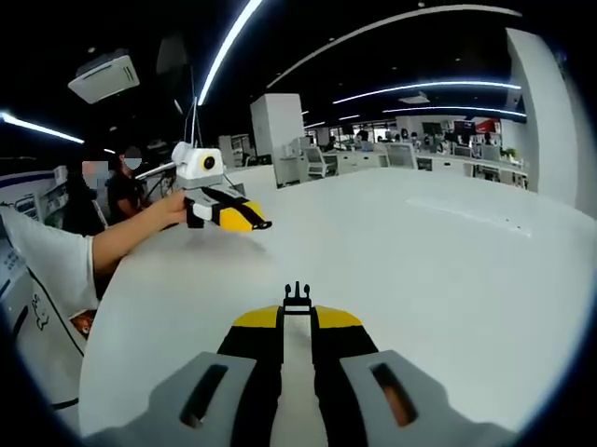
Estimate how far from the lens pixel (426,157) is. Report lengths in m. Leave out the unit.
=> 2.09
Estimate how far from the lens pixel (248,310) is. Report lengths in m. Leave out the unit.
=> 0.18
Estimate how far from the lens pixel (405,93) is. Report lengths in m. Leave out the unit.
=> 3.70
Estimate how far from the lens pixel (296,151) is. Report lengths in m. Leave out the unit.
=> 4.36
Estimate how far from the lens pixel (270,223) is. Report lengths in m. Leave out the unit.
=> 0.28
